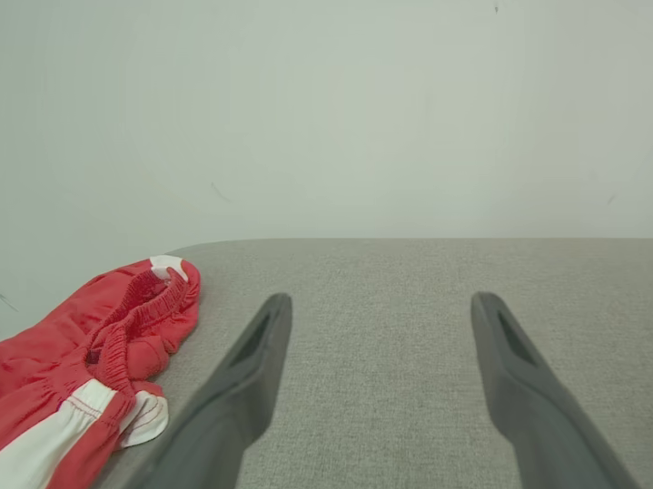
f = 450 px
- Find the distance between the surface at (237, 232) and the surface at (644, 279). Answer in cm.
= 56.0
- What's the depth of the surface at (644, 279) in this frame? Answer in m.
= 0.351
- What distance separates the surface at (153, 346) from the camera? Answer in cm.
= 30.5
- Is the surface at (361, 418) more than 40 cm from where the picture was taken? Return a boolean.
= false
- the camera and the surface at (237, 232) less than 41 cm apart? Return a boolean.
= false
